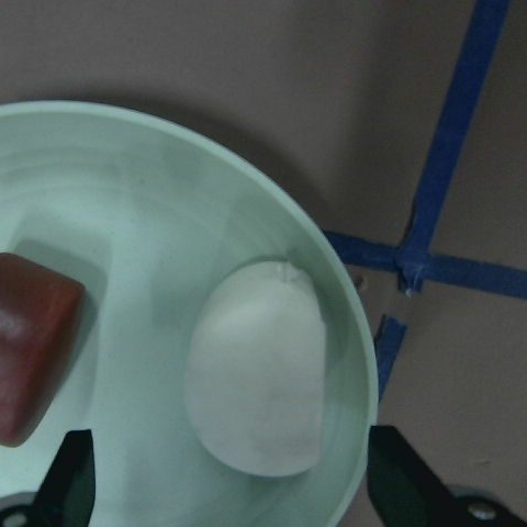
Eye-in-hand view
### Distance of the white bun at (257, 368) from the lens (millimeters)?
154 millimeters.

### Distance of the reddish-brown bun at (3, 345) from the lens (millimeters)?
153 millimeters.

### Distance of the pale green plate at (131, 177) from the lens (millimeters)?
168 millimeters.

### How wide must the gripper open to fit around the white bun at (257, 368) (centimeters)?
4.3 centimeters.

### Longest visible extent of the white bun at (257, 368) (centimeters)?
6.8 centimeters.

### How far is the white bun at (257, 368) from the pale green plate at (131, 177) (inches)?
2.9 inches.

